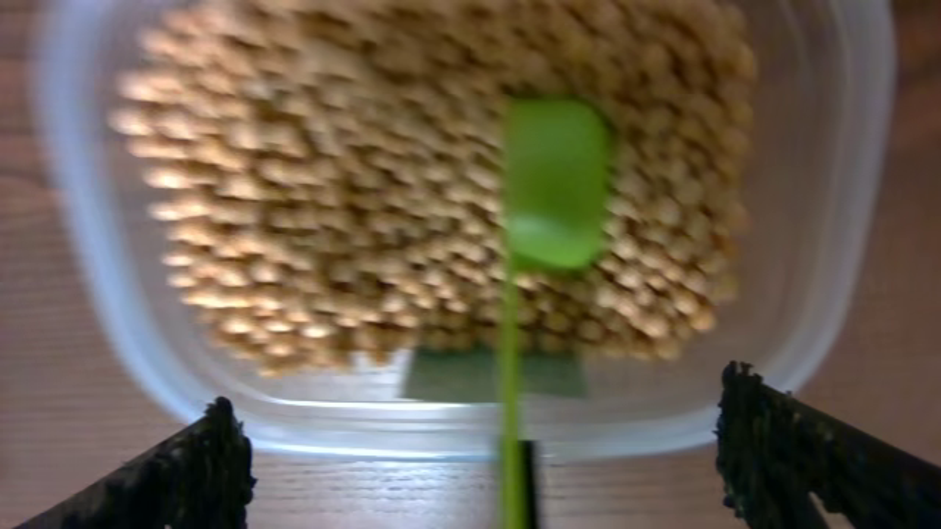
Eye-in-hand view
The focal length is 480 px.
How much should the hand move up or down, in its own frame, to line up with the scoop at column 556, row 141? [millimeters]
up by 51
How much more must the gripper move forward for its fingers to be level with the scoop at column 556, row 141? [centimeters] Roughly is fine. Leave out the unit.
4
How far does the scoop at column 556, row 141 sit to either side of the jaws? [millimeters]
right by 20
